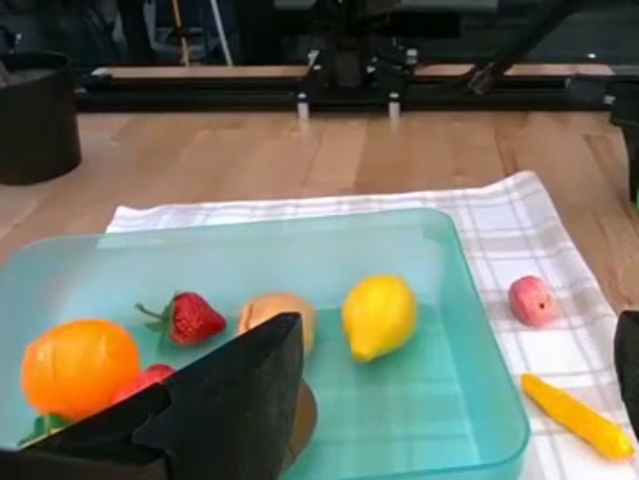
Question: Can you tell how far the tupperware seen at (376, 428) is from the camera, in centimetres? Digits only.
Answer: 30.4

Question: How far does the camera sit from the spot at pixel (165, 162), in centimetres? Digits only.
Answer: 61.9

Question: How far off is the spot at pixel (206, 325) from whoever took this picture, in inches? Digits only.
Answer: 14.3

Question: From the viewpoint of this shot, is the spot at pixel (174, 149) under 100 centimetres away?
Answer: Yep.

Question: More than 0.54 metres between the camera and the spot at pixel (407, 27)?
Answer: Yep.

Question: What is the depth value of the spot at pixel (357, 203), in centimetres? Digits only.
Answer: 51.2

